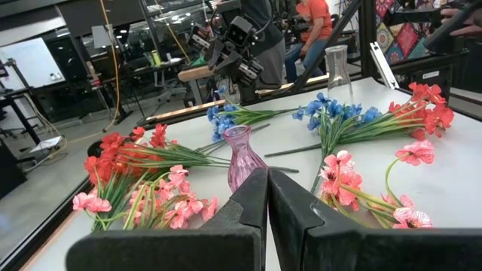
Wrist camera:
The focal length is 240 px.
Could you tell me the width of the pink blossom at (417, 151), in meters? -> 0.025 meters
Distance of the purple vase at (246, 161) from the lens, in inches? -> 12.7 inches
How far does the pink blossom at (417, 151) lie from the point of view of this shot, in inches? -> 10.8 inches
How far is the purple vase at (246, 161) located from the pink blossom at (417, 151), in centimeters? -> 19.9 centimeters
